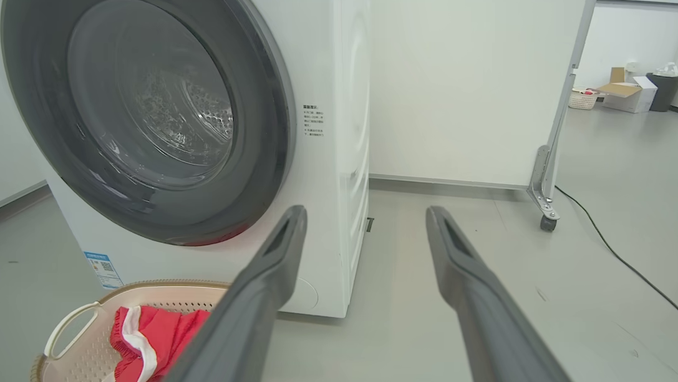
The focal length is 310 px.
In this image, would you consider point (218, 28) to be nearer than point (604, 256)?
Yes

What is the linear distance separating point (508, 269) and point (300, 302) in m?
0.501

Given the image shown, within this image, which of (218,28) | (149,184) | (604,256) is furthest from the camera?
(604,256)

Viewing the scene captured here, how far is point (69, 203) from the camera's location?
0.524m

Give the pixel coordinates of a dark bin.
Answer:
[663, 90]

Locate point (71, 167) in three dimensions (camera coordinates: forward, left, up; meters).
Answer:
(0.482, 0.417, 0.036)

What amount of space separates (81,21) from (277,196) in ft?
1.088

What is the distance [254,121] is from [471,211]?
79.5 centimetres

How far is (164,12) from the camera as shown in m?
0.352

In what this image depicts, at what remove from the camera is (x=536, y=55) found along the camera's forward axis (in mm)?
706

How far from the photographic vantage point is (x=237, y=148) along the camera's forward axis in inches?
16.24

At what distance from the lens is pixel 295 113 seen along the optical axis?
1.275ft

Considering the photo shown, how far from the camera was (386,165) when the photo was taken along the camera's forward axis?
0.994m

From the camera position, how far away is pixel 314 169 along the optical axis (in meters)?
0.425

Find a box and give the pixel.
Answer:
(625, 93)

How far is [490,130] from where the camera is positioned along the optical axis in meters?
0.860

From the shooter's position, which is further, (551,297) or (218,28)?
(551,297)

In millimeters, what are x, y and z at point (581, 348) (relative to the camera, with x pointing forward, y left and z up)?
(520, -436, -284)

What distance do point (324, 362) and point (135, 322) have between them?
1.041 feet
